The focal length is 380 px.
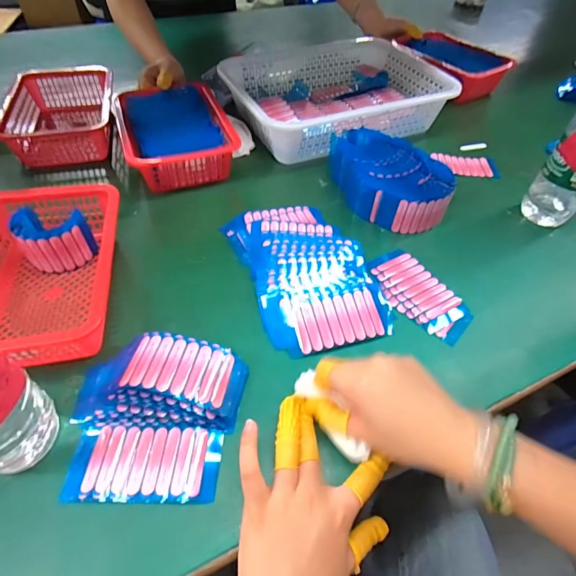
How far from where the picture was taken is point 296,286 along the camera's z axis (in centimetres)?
41.8

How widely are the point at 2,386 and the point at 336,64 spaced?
84.4 cm

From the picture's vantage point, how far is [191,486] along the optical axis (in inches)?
11.75

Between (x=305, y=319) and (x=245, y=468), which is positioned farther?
(x=305, y=319)

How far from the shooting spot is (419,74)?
71.3 cm

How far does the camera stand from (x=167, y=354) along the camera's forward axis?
0.34 meters

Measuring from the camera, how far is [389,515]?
0.58m

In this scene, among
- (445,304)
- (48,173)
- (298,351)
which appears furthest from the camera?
(48,173)

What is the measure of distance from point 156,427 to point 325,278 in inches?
8.91

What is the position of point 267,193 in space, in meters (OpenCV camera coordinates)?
(-0.031, -0.144, 0.579)

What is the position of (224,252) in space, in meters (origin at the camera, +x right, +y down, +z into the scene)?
(-0.080, -0.044, 0.479)

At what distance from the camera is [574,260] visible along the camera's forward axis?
1.646ft

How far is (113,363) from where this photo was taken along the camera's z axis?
1.212ft

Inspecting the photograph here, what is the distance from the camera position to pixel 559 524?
0.797 ft

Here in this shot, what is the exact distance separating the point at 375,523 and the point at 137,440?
209 millimetres

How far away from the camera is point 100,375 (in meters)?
0.36

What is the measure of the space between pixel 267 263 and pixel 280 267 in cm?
1.9

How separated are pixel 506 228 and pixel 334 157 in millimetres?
266

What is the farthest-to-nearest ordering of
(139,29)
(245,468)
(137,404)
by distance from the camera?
(139,29) > (137,404) > (245,468)

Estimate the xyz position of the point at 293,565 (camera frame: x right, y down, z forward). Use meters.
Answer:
(0.003, 0.180, 0.247)

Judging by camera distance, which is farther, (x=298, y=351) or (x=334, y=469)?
(x=298, y=351)

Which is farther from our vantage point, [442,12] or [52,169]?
[442,12]

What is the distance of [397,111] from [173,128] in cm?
38.5
